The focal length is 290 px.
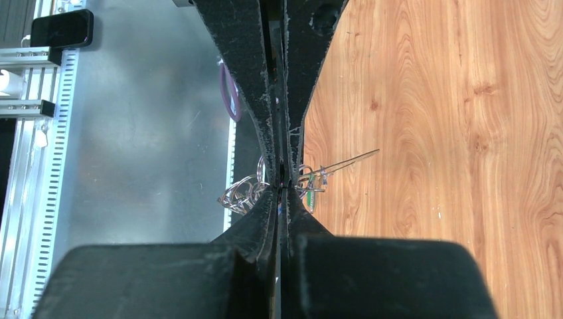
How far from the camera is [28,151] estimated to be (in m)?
0.571

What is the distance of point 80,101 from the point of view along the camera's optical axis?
56.8cm

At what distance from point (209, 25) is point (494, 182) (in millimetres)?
496

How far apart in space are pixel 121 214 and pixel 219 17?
542 millimetres

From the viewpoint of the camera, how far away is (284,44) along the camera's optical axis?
0.084m

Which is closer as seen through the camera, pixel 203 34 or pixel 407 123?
pixel 407 123

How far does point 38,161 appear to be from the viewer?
56.5cm

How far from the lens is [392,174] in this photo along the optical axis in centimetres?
45.2

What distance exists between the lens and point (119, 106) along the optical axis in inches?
21.67

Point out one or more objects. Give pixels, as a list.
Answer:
- green-capped key (311, 197)

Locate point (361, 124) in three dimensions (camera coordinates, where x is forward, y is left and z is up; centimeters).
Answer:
(47.0, -13.7, 5.5)

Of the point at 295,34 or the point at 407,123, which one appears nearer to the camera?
the point at 295,34

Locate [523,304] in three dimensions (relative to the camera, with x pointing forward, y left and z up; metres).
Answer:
(0.400, -0.346, -0.207)

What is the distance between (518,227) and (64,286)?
1.778 ft

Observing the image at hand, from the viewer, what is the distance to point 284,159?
118mm

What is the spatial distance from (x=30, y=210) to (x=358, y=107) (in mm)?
652

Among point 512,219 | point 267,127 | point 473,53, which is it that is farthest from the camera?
point 473,53

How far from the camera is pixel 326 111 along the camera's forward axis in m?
0.483
